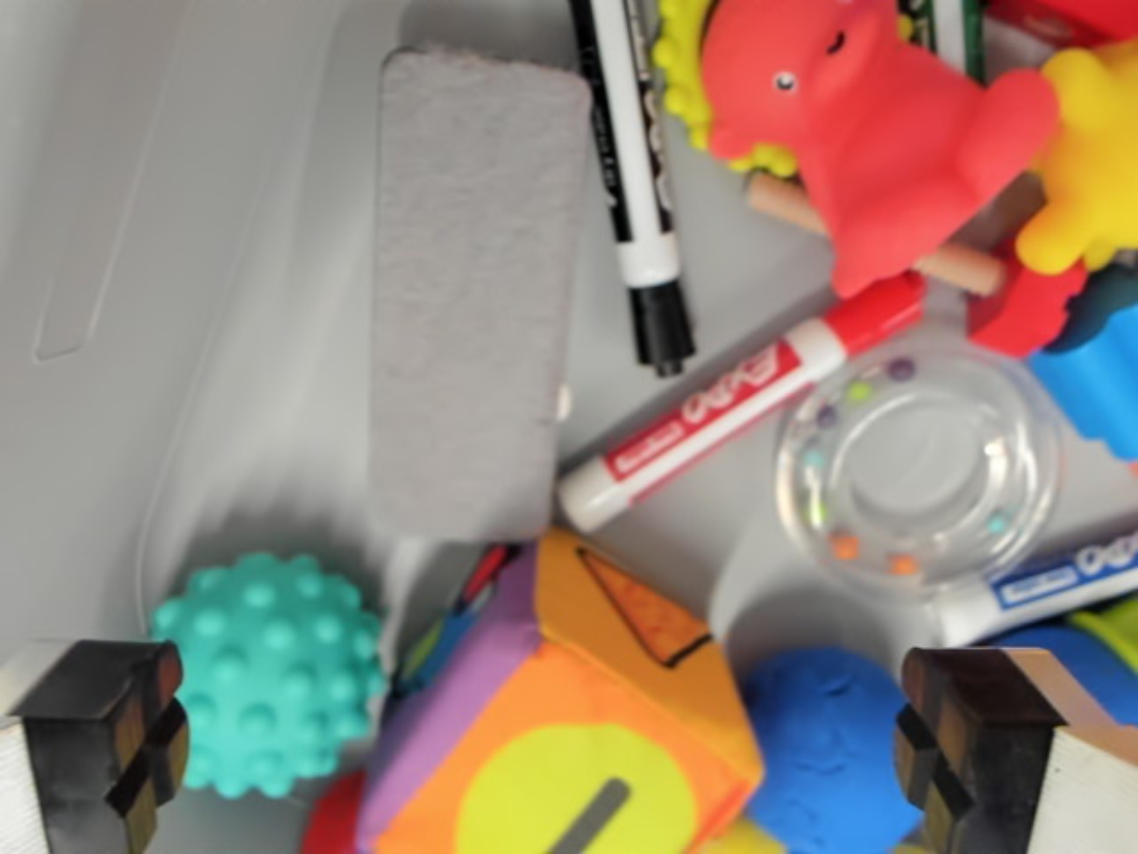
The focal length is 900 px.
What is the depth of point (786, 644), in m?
0.303
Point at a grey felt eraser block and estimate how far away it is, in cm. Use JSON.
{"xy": [484, 137], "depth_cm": 22.4}
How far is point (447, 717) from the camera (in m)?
0.223
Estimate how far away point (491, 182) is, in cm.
22.7
